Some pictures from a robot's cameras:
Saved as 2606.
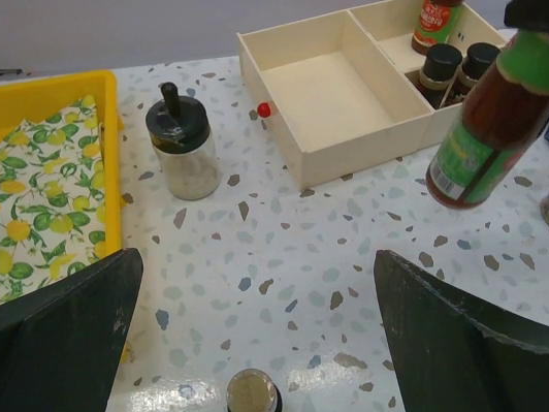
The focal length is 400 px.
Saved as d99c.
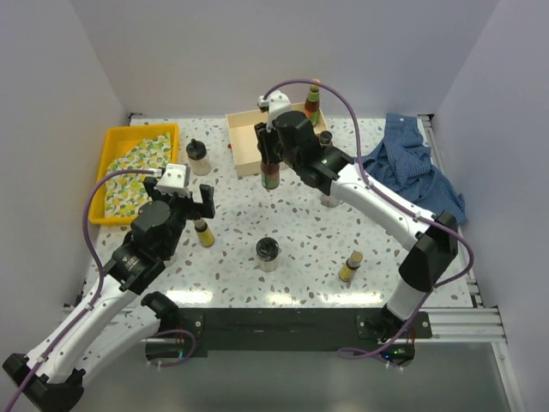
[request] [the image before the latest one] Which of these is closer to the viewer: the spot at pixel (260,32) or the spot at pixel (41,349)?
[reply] the spot at pixel (41,349)
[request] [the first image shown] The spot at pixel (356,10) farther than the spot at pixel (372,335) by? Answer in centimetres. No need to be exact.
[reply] around 17 centimetres
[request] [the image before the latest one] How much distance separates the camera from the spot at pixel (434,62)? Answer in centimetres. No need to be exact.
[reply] around 45 centimetres
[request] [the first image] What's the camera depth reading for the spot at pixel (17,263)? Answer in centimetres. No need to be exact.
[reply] around 41 centimetres
